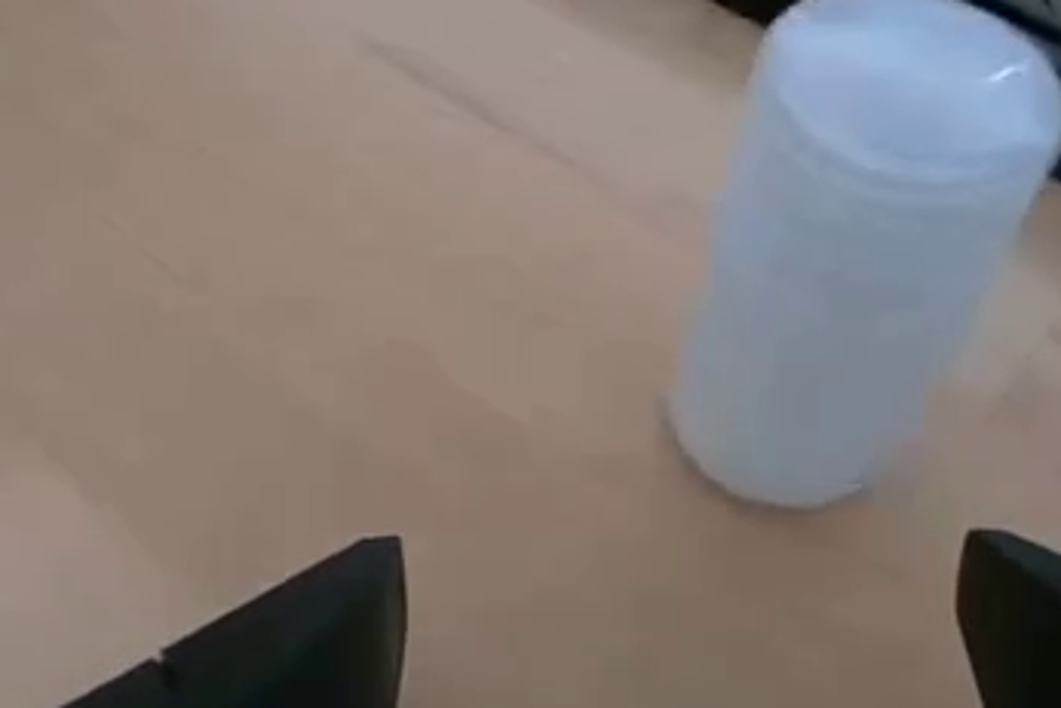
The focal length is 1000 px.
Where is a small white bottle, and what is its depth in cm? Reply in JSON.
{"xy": [866, 243], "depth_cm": 10.0}
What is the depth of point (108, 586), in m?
0.12
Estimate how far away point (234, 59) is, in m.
0.19
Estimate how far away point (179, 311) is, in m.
0.15
